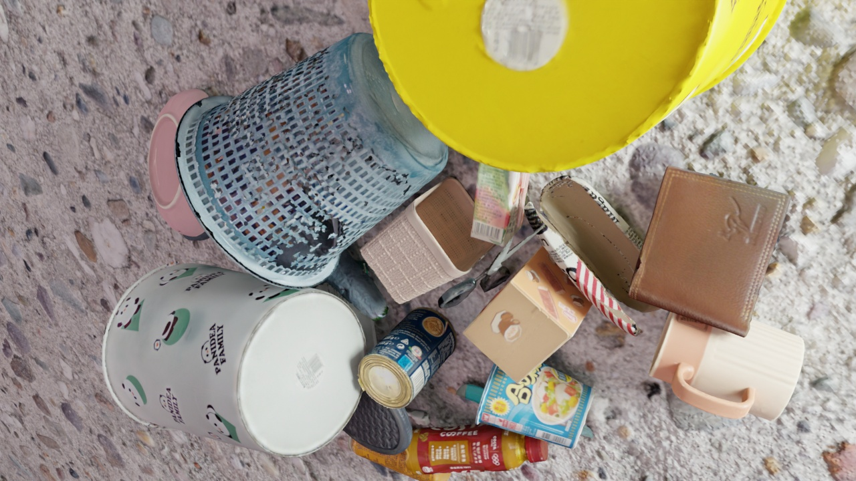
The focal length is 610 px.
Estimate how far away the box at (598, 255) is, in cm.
58.5
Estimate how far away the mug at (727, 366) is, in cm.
53.8
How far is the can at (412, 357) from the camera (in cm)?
73.4
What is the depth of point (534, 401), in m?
0.630
